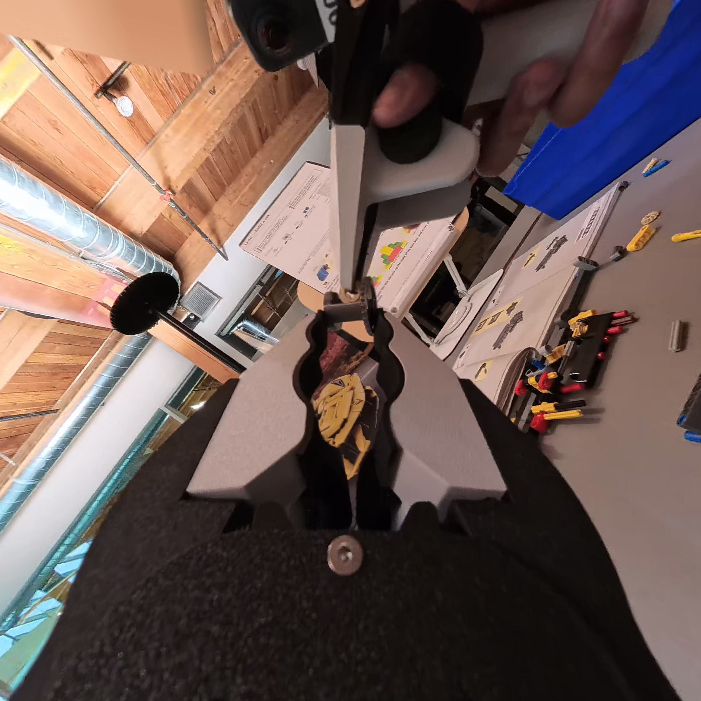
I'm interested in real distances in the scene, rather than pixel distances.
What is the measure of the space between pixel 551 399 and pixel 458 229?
0.431 metres

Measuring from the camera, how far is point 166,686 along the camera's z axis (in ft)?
0.122

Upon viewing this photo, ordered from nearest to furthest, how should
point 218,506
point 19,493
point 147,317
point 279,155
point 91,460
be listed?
point 218,506 → point 147,317 → point 19,493 → point 91,460 → point 279,155

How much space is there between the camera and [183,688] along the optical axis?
1.46 inches

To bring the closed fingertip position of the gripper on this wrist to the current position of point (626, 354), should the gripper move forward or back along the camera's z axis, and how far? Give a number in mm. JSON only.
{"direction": "forward", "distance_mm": 53}

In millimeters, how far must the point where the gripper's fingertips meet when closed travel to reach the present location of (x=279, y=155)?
4918

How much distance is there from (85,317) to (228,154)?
2576 millimetres

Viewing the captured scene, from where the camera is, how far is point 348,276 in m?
0.137

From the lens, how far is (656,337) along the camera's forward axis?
0.635 ft

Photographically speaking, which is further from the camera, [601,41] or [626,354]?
[626,354]

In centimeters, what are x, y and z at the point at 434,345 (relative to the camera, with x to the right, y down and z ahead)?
(18.9, -1.2, 66.3)

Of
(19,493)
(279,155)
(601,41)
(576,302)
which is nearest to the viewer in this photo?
(601,41)

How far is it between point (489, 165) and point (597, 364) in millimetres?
167

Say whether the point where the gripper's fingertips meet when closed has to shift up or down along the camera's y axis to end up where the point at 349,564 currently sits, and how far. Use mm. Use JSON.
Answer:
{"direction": "down", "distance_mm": 51}

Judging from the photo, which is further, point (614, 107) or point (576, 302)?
point (614, 107)

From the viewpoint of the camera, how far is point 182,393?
4.004 meters

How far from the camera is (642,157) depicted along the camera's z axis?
0.362 m

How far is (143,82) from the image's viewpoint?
7.834 ft

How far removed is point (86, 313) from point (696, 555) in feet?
10.685

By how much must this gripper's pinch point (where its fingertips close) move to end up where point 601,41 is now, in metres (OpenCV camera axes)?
(0.096, -0.103, -0.040)

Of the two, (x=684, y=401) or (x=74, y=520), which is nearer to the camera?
(x=684, y=401)

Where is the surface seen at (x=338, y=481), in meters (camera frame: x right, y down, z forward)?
(-0.012, 0.127, 0.287)

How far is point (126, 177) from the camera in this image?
2675 mm

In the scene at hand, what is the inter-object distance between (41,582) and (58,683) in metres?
6.171

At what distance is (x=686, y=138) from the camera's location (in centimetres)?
30.6

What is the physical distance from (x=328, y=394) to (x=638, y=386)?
38.2 centimetres

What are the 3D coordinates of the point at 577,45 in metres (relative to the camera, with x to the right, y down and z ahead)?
(0.092, -0.123, 0.119)
